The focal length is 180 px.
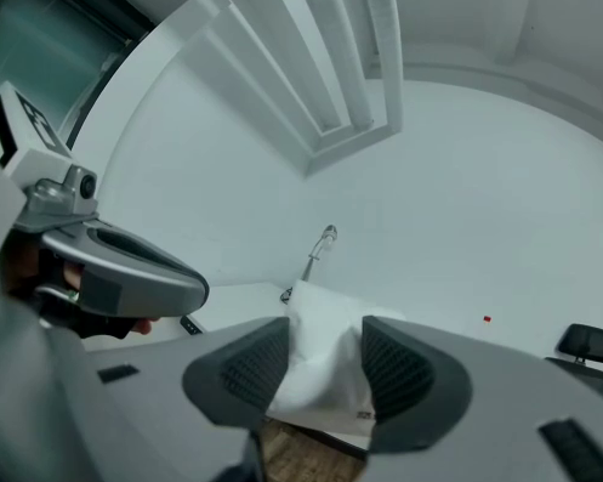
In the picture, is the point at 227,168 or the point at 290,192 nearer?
the point at 227,168

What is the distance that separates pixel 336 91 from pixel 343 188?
1.990 ft

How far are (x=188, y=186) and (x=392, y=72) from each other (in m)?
0.966

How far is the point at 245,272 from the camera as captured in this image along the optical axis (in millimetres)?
936

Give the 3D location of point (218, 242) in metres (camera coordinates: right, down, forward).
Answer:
(-0.359, 0.008, 0.770)

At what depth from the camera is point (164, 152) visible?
1.620 feet

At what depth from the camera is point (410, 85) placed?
0.870 meters

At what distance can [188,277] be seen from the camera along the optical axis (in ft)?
0.375

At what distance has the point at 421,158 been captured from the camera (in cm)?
80.7

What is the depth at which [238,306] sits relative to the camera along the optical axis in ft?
2.162

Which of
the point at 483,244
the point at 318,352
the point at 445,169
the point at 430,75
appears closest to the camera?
the point at 318,352

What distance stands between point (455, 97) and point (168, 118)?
5.007 feet

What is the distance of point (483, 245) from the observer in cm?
61.9

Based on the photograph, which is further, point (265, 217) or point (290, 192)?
point (290, 192)

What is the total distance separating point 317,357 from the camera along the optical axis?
0.107 m

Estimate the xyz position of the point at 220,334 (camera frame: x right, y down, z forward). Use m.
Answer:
(-0.041, 0.046, 0.084)

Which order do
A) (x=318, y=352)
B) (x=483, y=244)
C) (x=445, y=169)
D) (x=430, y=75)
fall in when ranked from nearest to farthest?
(x=318, y=352) → (x=483, y=244) → (x=445, y=169) → (x=430, y=75)

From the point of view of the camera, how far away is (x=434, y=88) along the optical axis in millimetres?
787

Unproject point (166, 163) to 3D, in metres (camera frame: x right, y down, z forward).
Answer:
(-0.455, -0.248, 0.513)

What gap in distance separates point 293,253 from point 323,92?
3.158 feet

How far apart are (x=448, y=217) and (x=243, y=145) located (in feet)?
3.337

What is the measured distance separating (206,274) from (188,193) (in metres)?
0.348
